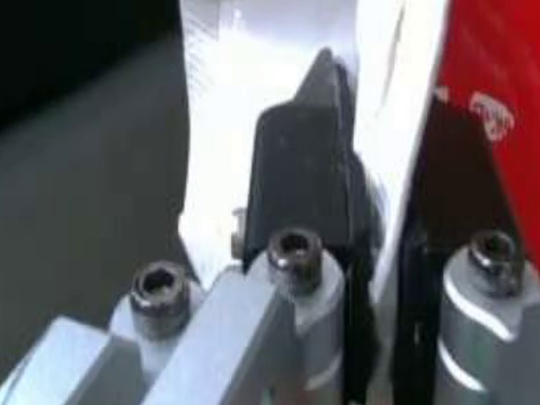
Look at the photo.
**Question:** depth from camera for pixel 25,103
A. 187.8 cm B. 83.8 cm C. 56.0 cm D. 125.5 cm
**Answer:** C

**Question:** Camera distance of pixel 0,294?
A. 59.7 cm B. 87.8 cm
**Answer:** A

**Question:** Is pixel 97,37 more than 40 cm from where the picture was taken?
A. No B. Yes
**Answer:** B

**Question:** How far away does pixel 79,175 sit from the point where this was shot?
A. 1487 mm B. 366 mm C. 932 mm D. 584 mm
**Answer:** D

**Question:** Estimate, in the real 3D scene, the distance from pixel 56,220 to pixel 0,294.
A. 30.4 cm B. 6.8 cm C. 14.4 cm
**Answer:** B

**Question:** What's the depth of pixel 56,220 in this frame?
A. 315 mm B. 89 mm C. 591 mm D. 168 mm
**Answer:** C

